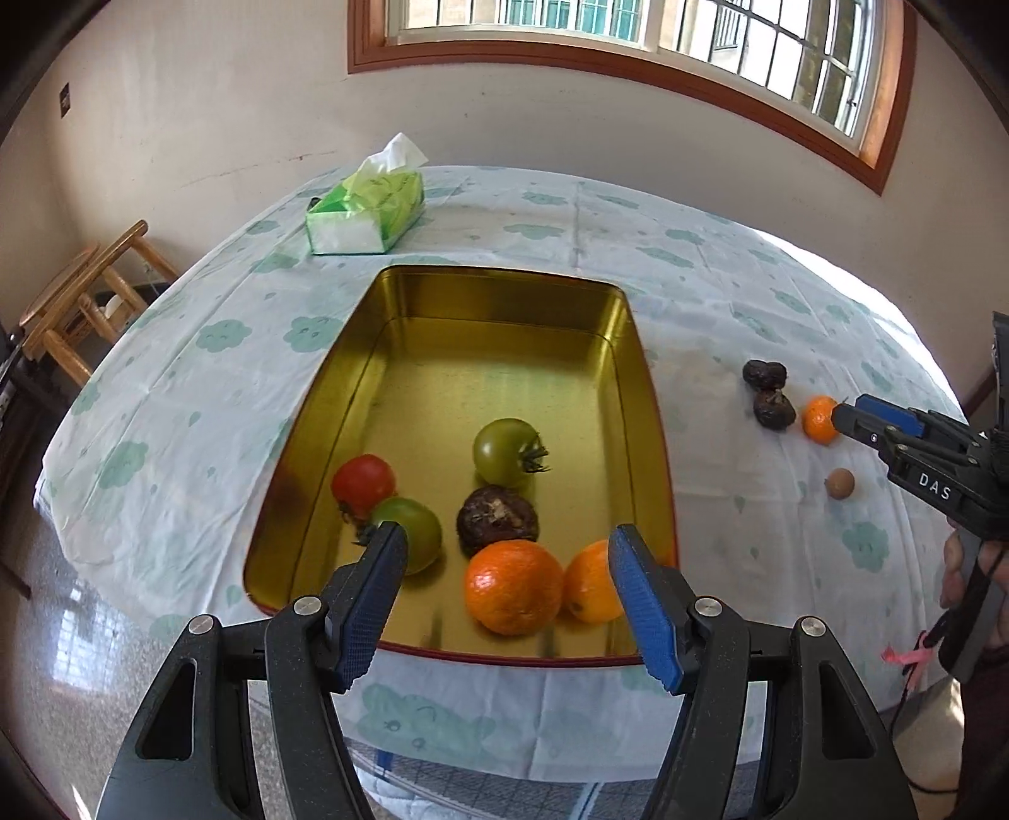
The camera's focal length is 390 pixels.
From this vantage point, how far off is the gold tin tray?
0.27 m
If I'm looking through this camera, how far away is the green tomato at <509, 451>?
0.19 m
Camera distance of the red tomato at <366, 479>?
0.18 m
